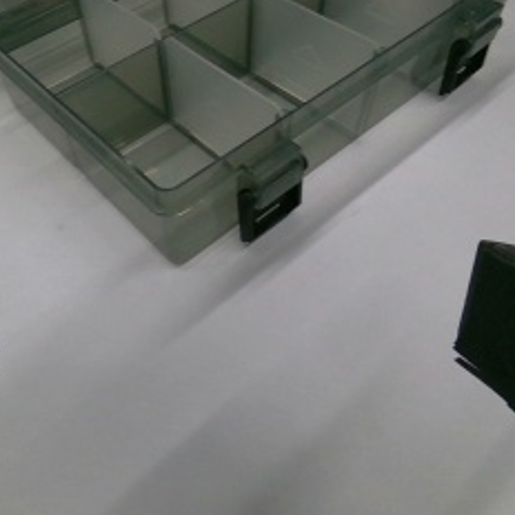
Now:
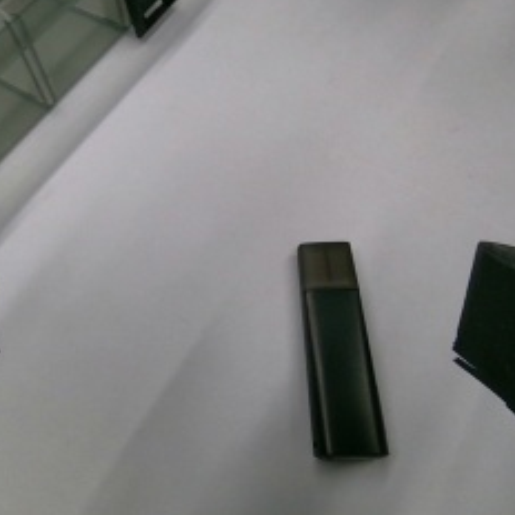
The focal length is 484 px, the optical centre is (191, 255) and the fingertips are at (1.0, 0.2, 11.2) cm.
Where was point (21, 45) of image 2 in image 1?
[373, 78]
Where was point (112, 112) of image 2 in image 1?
[413, 154]
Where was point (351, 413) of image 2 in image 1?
out of view
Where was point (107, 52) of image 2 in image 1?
[406, 102]
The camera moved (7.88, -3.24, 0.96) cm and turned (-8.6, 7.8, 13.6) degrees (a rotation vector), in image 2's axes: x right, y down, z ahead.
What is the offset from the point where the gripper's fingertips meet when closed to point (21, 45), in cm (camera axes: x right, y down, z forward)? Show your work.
In image 1: (373, 78)
Lens distortion: small
With the camera's turn undone = (373, 78) rotated by (8.6, -7.8, -13.6) degrees = (256, -34)
Shift in x = 256 − 21 = 235 px
Pixels from centre = 256 − 191 = 65 px
Depth = (focal length × move right − pixels from centre × move ahead) / shift = (484 × 7.88 − 65 × 0.96) / 235 = (3813.92 − 62.4) / 235 = 3751.52 / 235 = 16.0 cm
Right of the camera = (x − centre x) × depth / focal length = (21 − 191) × 16.0 / 484 = -5.6 cm
Down from the camera = (y − centre y) × depth / focal length = (45 − 255) × 16.0 / 484 = -6.9 cm
From the fingertips = (right, down, depth) − fingertips = (-5.6, -6.9, 16.0) − (1.0, 0.2, 11.2) = (-6.6, -7.1, 4.8) cm
If I closed now, would that point be between the fingertips? no
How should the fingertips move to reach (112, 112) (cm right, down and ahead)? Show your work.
In image 1: (413, 154)
Lens distortion: small
With the camera's turn undone = (413, 154) rotated by (8.6, -7.8, -13.6) degrees = (309, 40)
Shift in x = 309 − 112 = 197 px
Pixels from centre = 309 − 191 = 118 px
Depth = (focal length × move right − pixels from centre × move ahead) / shift = (484 × 7.88 − 118 × 0.96) / 197 = (3813.92 − 113.28) / 197 = 3700.64 / 197 = 18.8 cm
Right of the camera = (x − centre x) × depth / focal length = (112 − 191) × 18.8 / 484 = -3.1 cm
Down from the camera = (y − centre y) × depth / focal length = (112 − 255) × 18.8 / 484 = -5.6 cm
From the fingertips = (right, down, depth) − fingertips = (-3.1, -5.6, 18.8) − (1.0, 0.2, 11.2) = (-4.1, -5.8, 7.6) cm
If I closed now, would that point be between the fingertips? no
